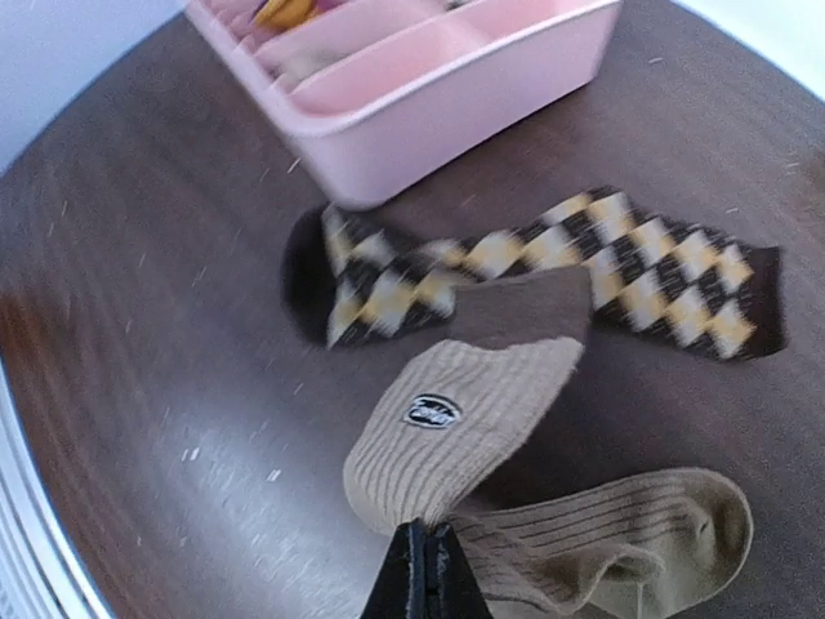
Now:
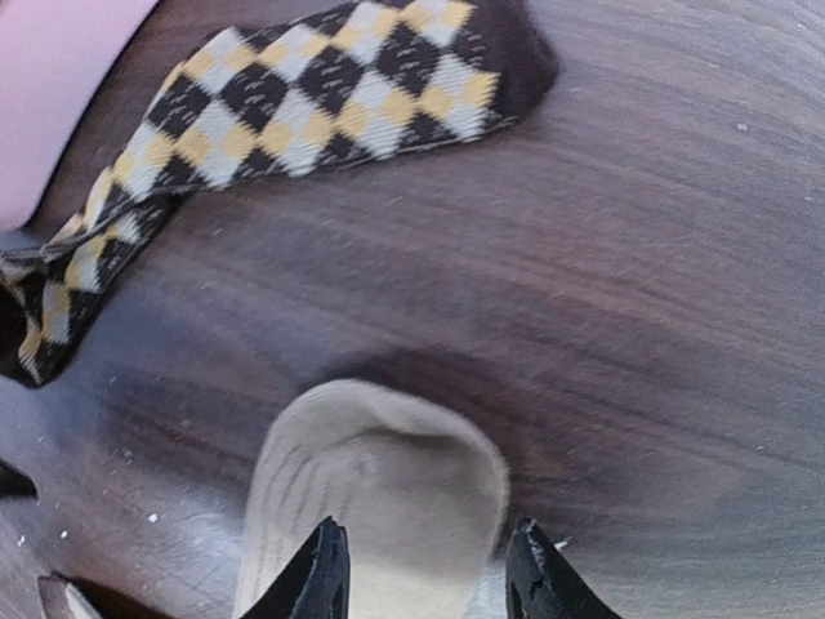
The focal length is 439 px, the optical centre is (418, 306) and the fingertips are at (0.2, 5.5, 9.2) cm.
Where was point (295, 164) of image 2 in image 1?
[638, 321]
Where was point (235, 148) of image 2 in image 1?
[605, 289]
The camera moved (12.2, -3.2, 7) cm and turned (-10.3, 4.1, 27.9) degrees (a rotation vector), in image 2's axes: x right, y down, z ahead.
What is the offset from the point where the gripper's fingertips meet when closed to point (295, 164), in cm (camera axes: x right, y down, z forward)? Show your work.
Match in image 1: (638, 321)
Lens distortion: too large to triangulate
Depth ≈ 13.8 cm
Right of the camera ≈ -4.1 cm
Down from the camera ≈ -4.8 cm
From the fingertips = (right, down, depth) − fingertips = (-4.1, -4.8, 13.8) − (0.2, 5.5, 9.2) = (-4.3, -10.3, 4.6) cm
Between the fingers? no
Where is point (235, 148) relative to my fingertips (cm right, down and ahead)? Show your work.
Match in image 1: (605, 289)
Lens distortion: too large to triangulate
Depth ≈ 13.6 cm
Right of the camera ≈ -6.4 cm
Down from the camera ≈ -5.5 cm
From the fingertips = (right, down, depth) − fingertips = (-6.4, -5.5, 13.6) − (0.2, 5.5, 9.2) = (-6.6, -11.0, 4.4) cm
Between the fingers? no
